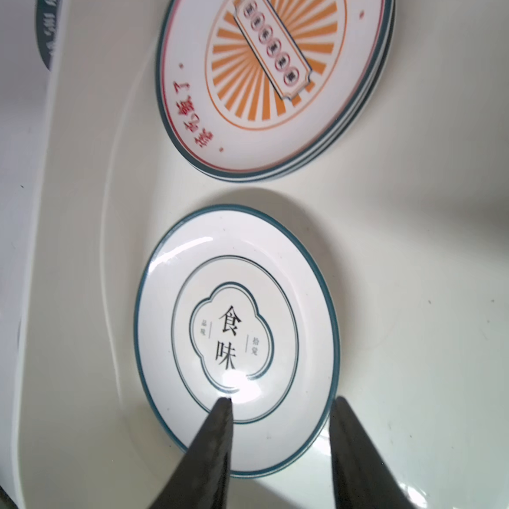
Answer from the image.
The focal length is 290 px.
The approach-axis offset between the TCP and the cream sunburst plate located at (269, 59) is eighteen centimetres.
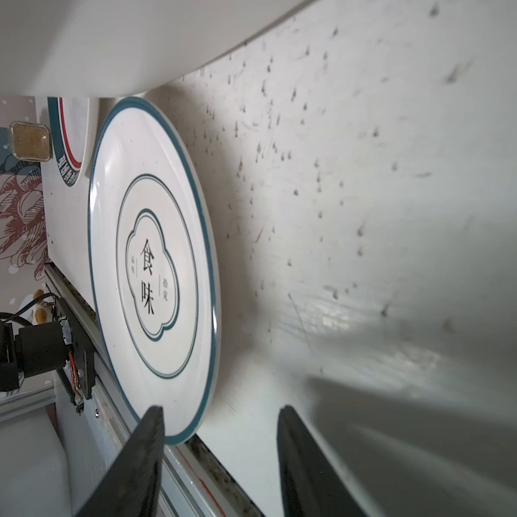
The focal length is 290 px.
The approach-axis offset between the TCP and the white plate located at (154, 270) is nine centimetres.
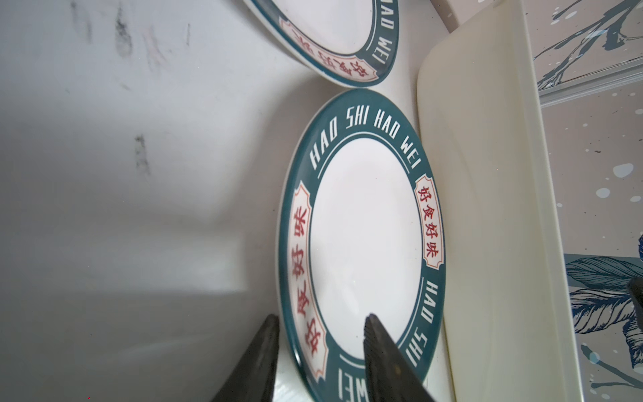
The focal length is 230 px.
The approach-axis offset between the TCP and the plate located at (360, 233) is six centimetres.
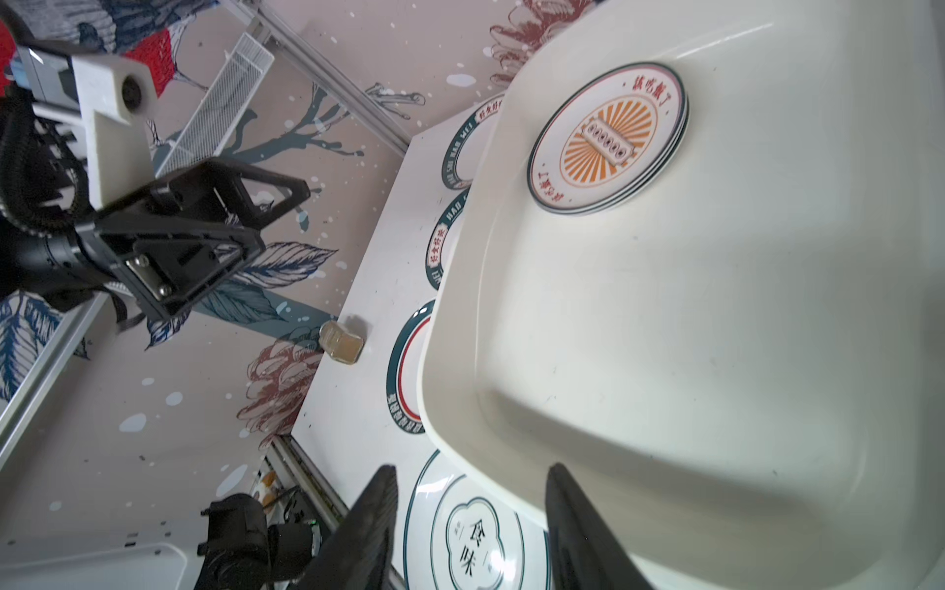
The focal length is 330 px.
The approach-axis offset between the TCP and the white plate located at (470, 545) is twelve centimetres.
